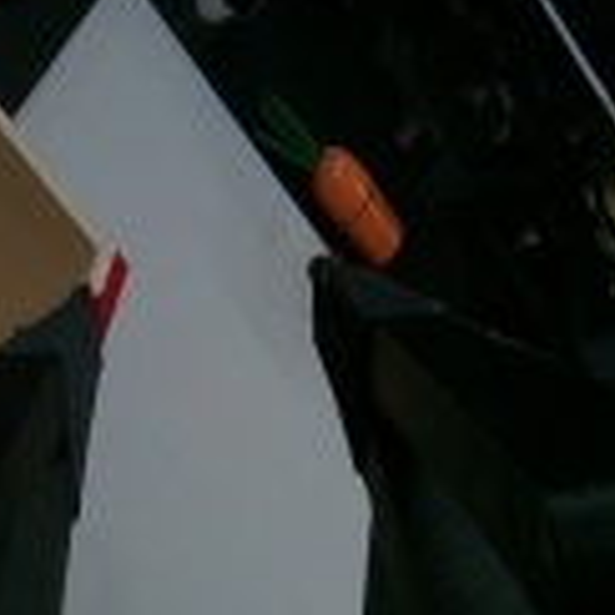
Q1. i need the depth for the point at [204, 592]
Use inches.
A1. 15.0 inches.

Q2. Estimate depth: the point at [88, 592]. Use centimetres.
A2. 32.9 centimetres.

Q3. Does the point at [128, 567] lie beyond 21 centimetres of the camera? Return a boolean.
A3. True

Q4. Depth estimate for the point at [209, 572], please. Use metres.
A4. 0.387 metres.

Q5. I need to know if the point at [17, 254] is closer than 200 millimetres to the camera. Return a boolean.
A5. False

